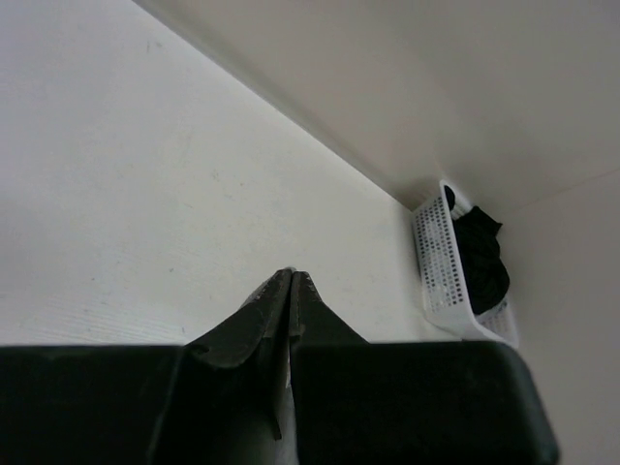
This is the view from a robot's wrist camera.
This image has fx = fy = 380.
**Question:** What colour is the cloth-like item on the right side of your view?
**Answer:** Black

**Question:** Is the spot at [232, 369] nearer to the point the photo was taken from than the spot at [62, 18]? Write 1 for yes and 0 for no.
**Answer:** 1

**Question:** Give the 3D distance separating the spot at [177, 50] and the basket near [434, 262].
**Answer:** 60.8 centimeters

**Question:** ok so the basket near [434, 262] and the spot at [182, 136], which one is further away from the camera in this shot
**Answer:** the basket near [434, 262]

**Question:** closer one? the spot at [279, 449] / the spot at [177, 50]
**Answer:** the spot at [279, 449]

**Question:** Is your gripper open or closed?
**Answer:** Closed

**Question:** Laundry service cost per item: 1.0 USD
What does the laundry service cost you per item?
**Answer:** The laundry service costs 1.0 USD per item.

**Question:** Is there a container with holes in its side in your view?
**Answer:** Yes, there is.

